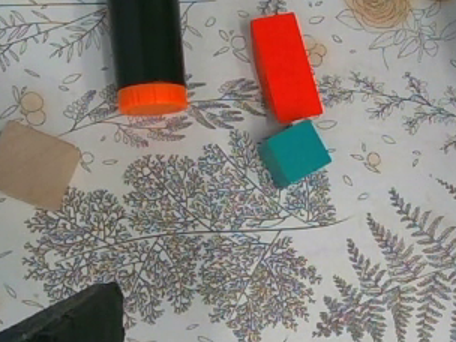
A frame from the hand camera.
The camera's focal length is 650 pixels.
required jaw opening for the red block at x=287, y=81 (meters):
0.03
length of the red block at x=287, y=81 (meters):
0.05
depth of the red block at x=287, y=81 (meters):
0.33
